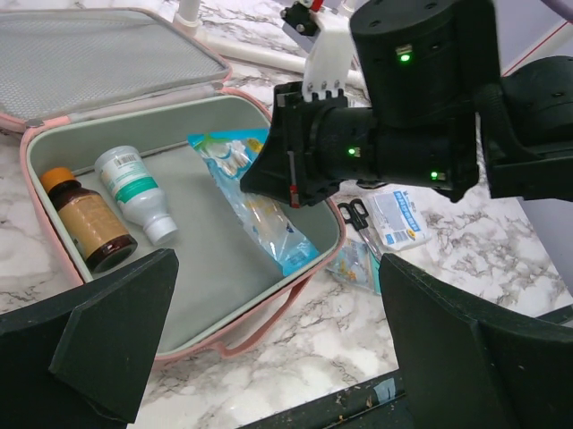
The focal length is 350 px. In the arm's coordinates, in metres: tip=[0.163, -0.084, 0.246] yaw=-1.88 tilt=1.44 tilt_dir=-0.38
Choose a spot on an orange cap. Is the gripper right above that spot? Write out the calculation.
Orange cap: at (60, 174)
Going straight down, the gripper lands at: (191, 337)
Offset right in the image ≈ -0.131 m
Offset up in the image ≈ 0.139 m
Image right, in the arm's axes = (cos(yaw), sin(yaw)) = (cos(-1.88), sin(-1.88)) = (-0.304, -0.953)
Image up, in the arm's axes = (-sin(yaw), cos(yaw)) = (0.953, -0.304)
Move = offset right * image right + offset up * image up = -0.131 * (-0.304, -0.953) + 0.139 * (0.953, -0.304) = (0.172, 0.083) m
Target = tip + move = (0.163, -0.084) + (0.172, 0.083) = (0.335, -0.001) m
Length of the move = sqrt(0.172^2 + 0.083^2) = 0.191 m
Lined up (within 0.02 m)? 0.191 >= 0.02, so no
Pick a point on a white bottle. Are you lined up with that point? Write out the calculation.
White bottle: at (141, 201)
Going straight down, the gripper lands at: (191, 337)
Offset right in the image ≈ -0.058 m
Offset up in the image ≈ 0.126 m
Image right, in the arm's axes = (cos(yaw), sin(yaw)) = (cos(-1.88), sin(-1.88)) = (-0.304, -0.953)
Image up, in the arm's axes = (-sin(yaw), cos(yaw)) = (0.953, -0.304)
Move = offset right * image right + offset up * image up = -0.058 * (-0.304, -0.953) + 0.126 * (0.953, -0.304) = (0.138, 0.017) m
Target = tip + move = (0.163, -0.084) + (0.138, 0.017) = (0.301, -0.067) m
Length of the move = sqrt(0.138^2 + 0.017^2) = 0.139 m
Lined up (within 0.02 m)? 0.139 >= 0.02, so no
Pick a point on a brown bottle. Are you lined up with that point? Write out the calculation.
Brown bottle: at (104, 243)
Going straight down, the gripper lands at: (191, 337)
Offset right in the image ≈ -0.079 m
Offset up in the image ≈ 0.077 m
Image right, in the arm's axes = (cos(yaw), sin(yaw)) = (cos(-1.88), sin(-1.88)) = (-0.304, -0.953)
Image up, in the arm's axes = (-sin(yaw), cos(yaw)) = (0.953, -0.304)
Move = offset right * image right + offset up * image up = -0.079 * (-0.304, -0.953) + 0.077 * (0.953, -0.304) = (0.097, 0.052) m
Target = tip + move = (0.163, -0.084) + (0.097, 0.052) = (0.260, -0.032) m
Length of the move = sqrt(0.097^2 + 0.052^2) = 0.110 m
Lined up (within 0.02 m)? 0.110 >= 0.02, so no
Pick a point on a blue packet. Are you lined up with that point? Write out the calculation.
Blue packet: at (227, 152)
Going straight down, the gripper lands at: (191, 337)
Offset right in the image ≈ 0.010 m
Offset up in the image ≈ 0.184 m
Image right, in the arm's axes = (cos(yaw), sin(yaw)) = (cos(-1.88), sin(-1.88)) = (-0.304, -0.953)
Image up, in the arm's axes = (-sin(yaw), cos(yaw)) = (0.953, -0.304)
Move = offset right * image right + offset up * image up = 0.010 * (-0.304, -0.953) + 0.184 * (0.953, -0.304) = (0.172, -0.065) m
Target = tip + move = (0.163, -0.084) + (0.172, -0.065) = (0.335, -0.149) m
Length of the move = sqrt(0.172^2 + (-0.065)^2) = 0.184 m
Lined up (within 0.02 m)? 0.184 >= 0.02, so no
